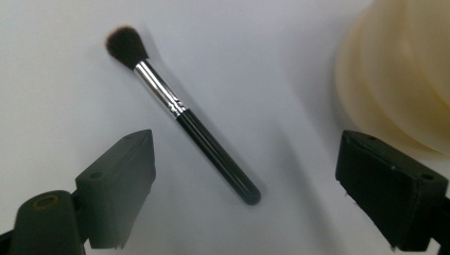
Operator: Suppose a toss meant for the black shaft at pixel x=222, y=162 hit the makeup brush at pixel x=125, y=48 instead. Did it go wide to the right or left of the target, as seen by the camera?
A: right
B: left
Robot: B
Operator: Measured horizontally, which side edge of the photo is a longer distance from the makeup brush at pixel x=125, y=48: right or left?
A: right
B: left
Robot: A
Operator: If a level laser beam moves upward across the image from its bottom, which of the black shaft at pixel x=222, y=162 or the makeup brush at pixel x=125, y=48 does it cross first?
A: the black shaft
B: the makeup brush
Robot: A
